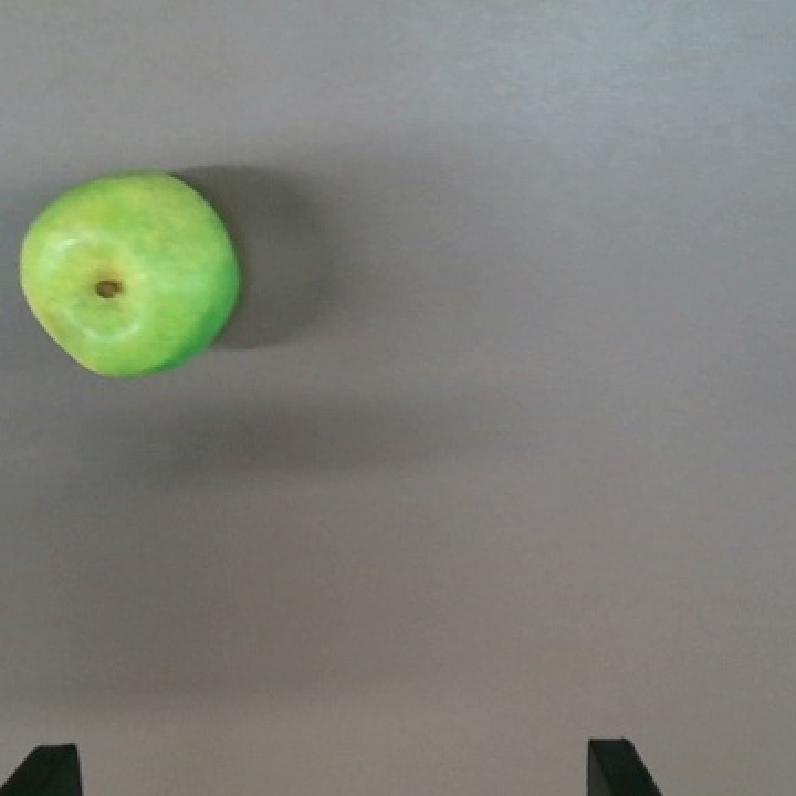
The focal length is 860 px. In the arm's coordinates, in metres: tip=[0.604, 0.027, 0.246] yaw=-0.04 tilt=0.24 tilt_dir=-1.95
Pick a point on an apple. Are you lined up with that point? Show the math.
Apple: pixel (129, 270)
Going straight down, the gripper lands at: (406, 392)
Error right in the image ≈ -0.100 m
Error up in the image ≈ 0.065 m
Image right, in the arm's axes = (cos(yaw), sin(yaw)) = (cos(-0.04), sin(-0.04)) = (0.999, -0.040)
Image up, in the arm's axes = (-sin(yaw), cos(yaw)) = (0.040, 0.999)
Move = error right · image right + error up · image up = -0.100 · (0.999, -0.040) + 0.065 · (0.040, 0.999) = (-0.097, 0.069) m
Goal = tip + move = (0.604, 0.027) + (-0.097, 0.069) = (0.507, 0.096) m
Length of the move = √((-0.097)² + 0.069²) = 0.119 m
Lined up (within 0.02 m)? 0.119 ≥ 0.02, so no
